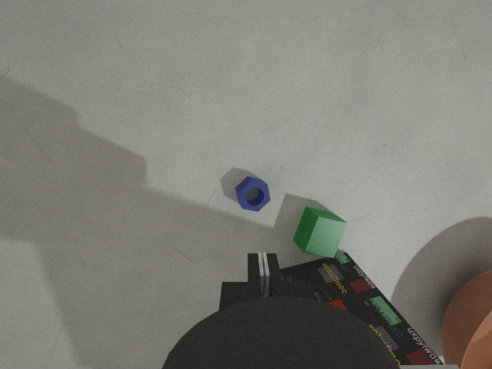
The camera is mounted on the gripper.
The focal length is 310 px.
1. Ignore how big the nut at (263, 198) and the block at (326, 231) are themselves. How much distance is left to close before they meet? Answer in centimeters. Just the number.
3.3
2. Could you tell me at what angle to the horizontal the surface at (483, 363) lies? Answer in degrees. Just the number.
48
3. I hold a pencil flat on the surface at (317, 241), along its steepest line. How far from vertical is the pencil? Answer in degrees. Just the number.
90
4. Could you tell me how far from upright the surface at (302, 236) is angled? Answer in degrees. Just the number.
0
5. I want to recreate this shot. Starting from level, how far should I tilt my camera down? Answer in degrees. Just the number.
66
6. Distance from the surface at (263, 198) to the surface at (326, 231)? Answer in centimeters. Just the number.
5.0
